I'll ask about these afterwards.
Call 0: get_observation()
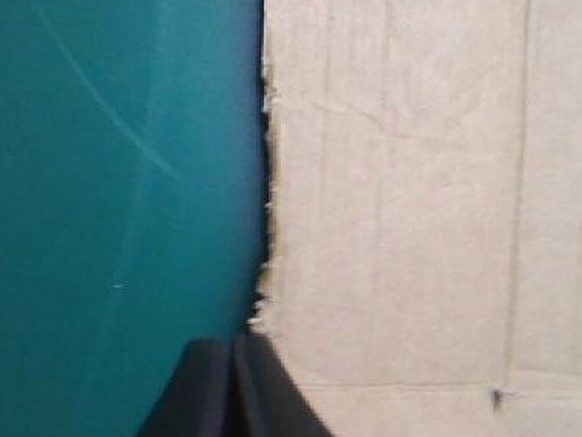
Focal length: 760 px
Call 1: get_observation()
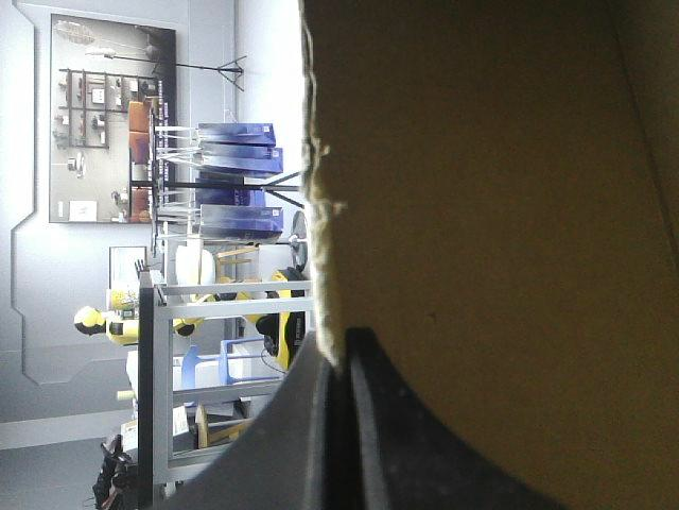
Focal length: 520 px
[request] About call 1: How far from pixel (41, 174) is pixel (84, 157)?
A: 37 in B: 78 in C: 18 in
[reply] C: 18 in
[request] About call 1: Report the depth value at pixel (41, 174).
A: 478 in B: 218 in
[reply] B: 218 in
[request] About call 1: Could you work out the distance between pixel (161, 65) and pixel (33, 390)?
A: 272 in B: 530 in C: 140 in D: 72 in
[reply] C: 140 in
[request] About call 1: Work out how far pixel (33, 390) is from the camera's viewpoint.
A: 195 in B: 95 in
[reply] A: 195 in
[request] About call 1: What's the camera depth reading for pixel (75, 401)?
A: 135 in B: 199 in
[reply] B: 199 in
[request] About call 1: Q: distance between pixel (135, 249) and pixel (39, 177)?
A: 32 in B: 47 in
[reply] B: 47 in
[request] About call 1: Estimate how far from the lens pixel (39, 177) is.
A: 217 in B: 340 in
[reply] A: 217 in
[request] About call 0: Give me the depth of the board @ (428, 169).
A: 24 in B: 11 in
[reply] B: 11 in
